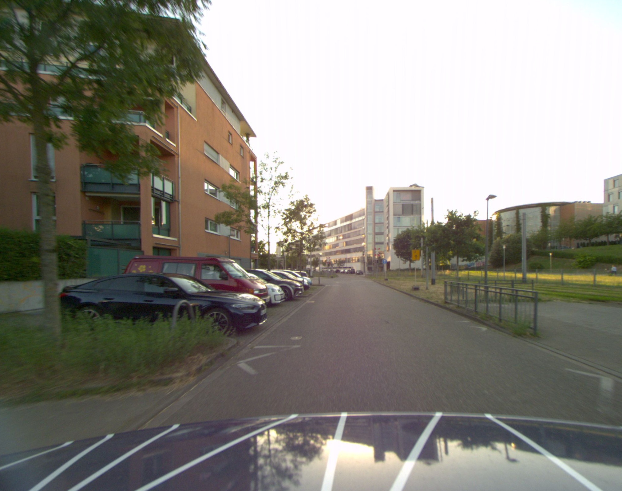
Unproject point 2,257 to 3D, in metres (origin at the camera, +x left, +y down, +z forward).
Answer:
(8.81, 0.44, 9.31)

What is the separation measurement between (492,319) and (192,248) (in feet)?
58.9

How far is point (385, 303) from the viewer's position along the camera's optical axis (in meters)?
13.2

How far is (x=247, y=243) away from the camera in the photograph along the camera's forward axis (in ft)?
98.3

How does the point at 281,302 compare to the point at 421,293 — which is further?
the point at 421,293

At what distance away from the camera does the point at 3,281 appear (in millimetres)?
9353

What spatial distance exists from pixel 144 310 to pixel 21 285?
6.23 m

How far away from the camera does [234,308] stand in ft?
21.6

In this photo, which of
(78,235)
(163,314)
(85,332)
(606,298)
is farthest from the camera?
(78,235)

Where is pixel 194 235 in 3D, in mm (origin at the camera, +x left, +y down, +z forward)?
(7584, -584, 19996)

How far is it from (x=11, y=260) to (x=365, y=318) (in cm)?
1094

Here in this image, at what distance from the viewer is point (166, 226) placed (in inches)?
704

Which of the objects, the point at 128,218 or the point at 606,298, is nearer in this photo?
the point at 606,298

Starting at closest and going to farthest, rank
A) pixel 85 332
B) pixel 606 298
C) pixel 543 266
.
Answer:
1. pixel 85 332
2. pixel 606 298
3. pixel 543 266

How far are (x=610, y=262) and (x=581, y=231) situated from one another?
24.7 metres

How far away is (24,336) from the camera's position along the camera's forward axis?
208 inches

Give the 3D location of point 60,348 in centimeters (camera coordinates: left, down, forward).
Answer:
(408, 173, 504)

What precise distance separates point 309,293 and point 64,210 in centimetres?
1298

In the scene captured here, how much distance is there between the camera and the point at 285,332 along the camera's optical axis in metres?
7.67

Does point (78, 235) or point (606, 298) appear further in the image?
point (78, 235)

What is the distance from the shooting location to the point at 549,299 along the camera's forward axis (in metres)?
10.9

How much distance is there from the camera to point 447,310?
33.3ft

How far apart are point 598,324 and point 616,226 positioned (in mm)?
83510
